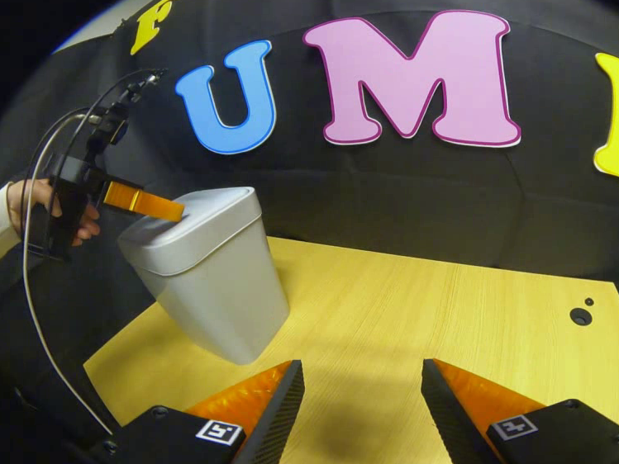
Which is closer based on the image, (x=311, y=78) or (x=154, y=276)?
(x=154, y=276)

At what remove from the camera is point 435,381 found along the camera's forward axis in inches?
3.89

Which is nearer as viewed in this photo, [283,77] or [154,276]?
[154,276]

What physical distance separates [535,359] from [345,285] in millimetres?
426

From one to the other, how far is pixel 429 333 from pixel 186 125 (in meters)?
0.819

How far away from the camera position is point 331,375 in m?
0.368

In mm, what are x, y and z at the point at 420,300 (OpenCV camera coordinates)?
(215, 154, 470)

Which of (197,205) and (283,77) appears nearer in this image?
(197,205)

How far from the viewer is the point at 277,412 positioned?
86 mm

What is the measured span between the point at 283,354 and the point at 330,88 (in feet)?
1.804

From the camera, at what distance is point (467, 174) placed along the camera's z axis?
0.395m

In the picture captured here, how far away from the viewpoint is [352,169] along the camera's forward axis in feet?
1.676

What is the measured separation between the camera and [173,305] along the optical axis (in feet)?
1.207

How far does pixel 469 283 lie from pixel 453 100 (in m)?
0.414

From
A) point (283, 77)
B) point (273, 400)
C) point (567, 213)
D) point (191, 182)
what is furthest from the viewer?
point (191, 182)

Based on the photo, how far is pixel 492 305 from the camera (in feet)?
1.318

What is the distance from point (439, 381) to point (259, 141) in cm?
59.3

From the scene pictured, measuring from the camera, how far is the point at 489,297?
422 millimetres

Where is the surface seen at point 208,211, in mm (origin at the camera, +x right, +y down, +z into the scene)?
(-140, -33, 346)

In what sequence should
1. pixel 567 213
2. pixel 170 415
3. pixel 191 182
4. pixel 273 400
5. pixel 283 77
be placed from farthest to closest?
pixel 191 182
pixel 283 77
pixel 567 213
pixel 273 400
pixel 170 415

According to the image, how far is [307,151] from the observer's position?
20.90 inches

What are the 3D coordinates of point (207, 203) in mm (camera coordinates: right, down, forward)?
(-157, -51, 385)

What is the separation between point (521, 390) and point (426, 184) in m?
0.444
